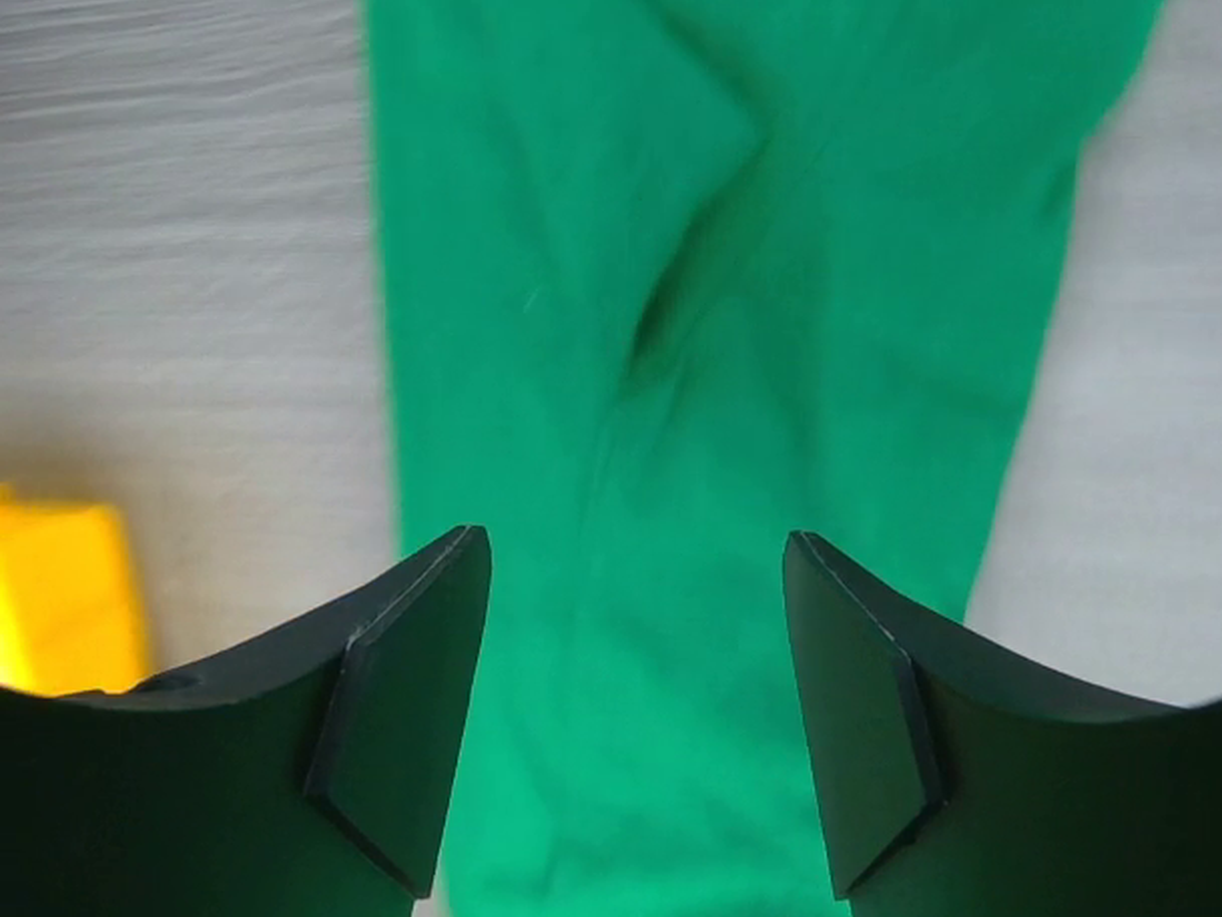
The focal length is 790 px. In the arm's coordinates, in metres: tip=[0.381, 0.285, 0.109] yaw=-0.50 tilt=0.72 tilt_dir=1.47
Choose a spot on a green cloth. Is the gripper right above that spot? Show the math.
Green cloth: pixel (725, 231)
Going straight down, the gripper lands at: (731, 456)
Gap right in the image ~ -0.004 m
Gap up in the image ~ 0.064 m
Image right, in the arm's axes = (cos(yaw), sin(yaw)) = (cos(-0.50), sin(-0.50)) = (0.878, -0.479)
Image up, in the arm's axes = (-sin(yaw), cos(yaw)) = (0.479, 0.878)
Move = gap right * image right + gap up * image up = -0.004 * (0.878, -0.479) + 0.064 * (0.479, 0.878) = (0.027, 0.058) m
Target = tip + move = (0.381, 0.285) + (0.027, 0.058) = (0.408, 0.343) m
Distance to move = sqrt(0.027**2 + 0.058**2) = 0.064 m
Lined up (within 0.02 m)? 0.064 >= 0.02, so no
